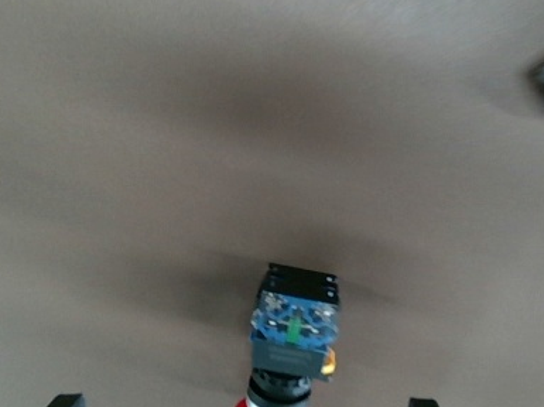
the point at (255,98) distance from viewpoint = 23 centimeters
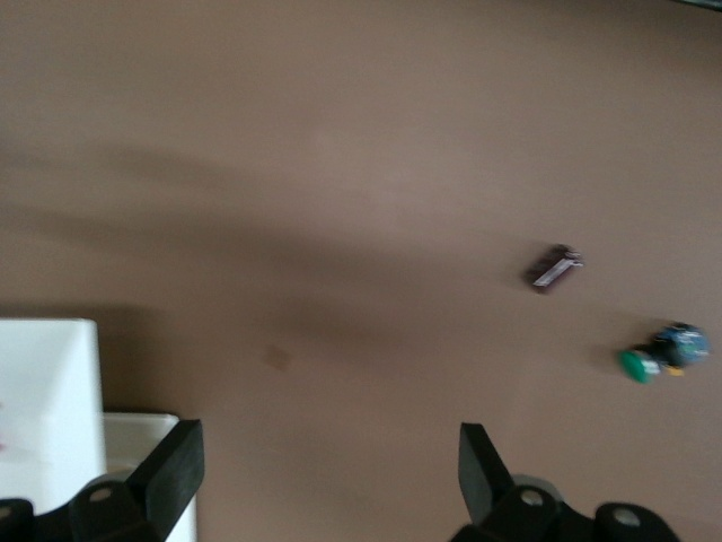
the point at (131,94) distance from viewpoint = 46 centimeters
